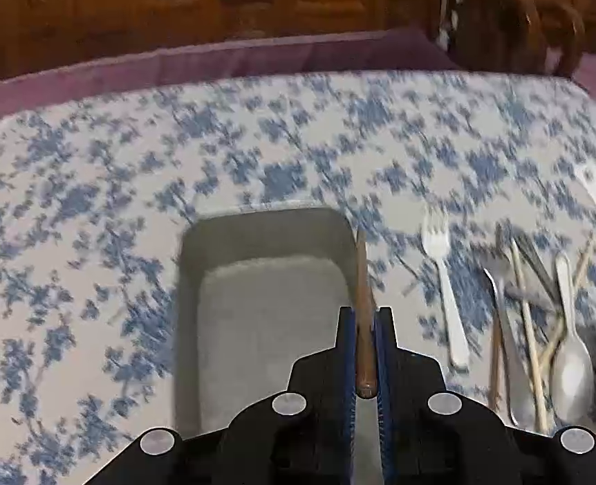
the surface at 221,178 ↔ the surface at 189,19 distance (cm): 92
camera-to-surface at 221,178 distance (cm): 44
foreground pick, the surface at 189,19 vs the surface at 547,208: surface at 547,208
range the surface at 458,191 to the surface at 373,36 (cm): 89
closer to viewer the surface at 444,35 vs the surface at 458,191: surface at 458,191
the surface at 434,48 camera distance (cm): 106
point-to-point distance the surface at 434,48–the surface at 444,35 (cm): 7
